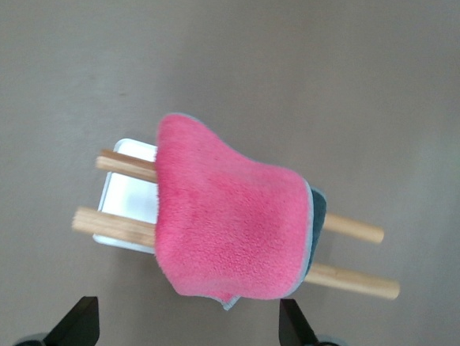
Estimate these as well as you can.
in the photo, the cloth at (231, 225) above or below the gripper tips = above
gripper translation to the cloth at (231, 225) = 0.024 metres to the right, 0.036 metres up and 0.037 metres forward
